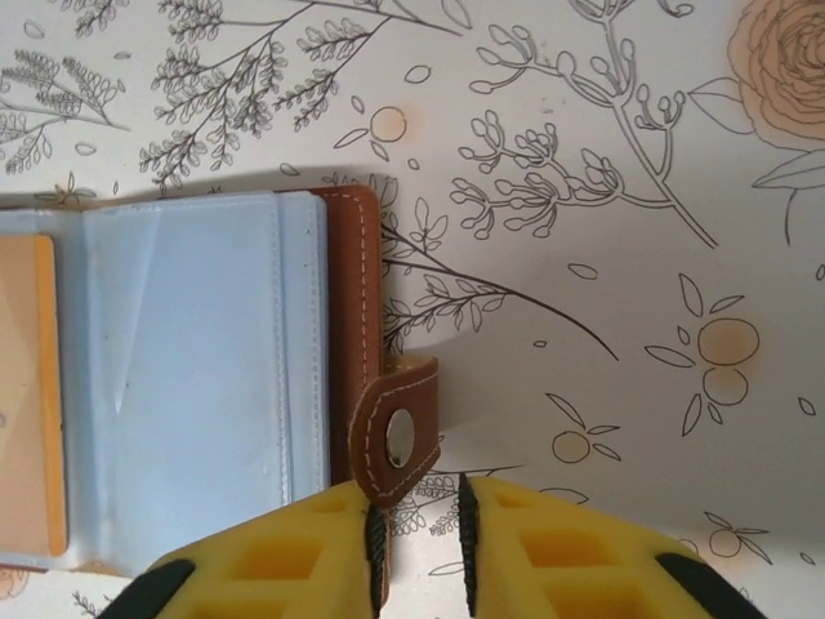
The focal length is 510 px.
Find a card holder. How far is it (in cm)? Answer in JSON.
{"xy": [194, 299], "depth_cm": 12.4}
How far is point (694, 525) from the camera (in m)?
0.12
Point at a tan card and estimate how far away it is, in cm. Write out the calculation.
Pixel: (32, 495)
Endpoints: (33, 235), (33, 553)
Size in pixels = 553 - 235 = 318 px
True size ≈ 8.4 cm
Distance = focal length × true size / size in pixels = 510 × 8.4 / 318 = 13.5 cm
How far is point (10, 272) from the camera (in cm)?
13.0
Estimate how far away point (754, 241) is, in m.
0.11
